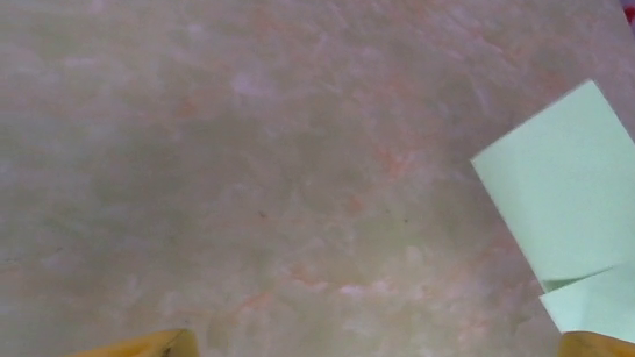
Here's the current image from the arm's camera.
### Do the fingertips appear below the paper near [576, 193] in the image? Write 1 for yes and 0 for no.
1.

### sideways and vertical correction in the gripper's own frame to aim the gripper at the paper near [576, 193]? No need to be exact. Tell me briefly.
Move 12cm right and 6cm down.

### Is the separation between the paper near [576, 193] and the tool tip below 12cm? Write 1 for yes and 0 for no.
0

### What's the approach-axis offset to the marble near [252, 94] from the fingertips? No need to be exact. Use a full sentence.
In the gripper's forward direction, the gap from the tips to the marble near [252, 94] measures 22cm.

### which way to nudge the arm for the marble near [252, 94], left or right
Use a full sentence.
To center on the marble near [252, 94], the arm must translate left.

